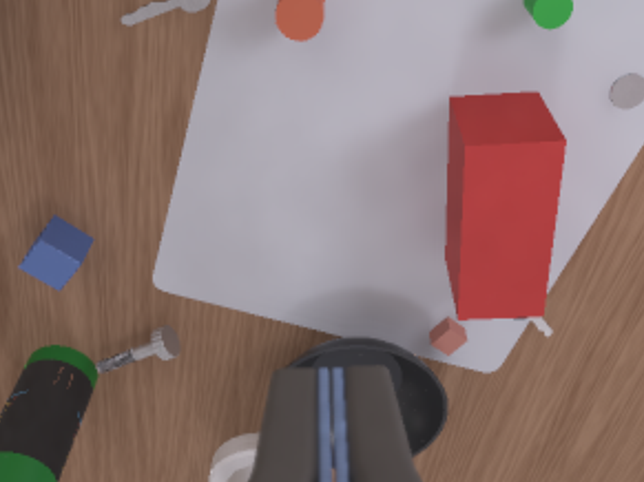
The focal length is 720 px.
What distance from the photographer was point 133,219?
0.470m

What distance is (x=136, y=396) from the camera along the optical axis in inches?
22.20

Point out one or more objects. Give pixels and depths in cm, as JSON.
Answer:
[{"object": "coin", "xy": [629, 91], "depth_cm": 41.1}, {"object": "block", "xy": [501, 204], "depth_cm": 38.3}, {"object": "cap", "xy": [299, 9], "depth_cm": 35.9}]

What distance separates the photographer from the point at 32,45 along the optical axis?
0.405m

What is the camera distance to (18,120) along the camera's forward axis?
0.431 m

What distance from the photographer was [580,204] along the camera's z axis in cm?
45.6

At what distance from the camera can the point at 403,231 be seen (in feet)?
1.543
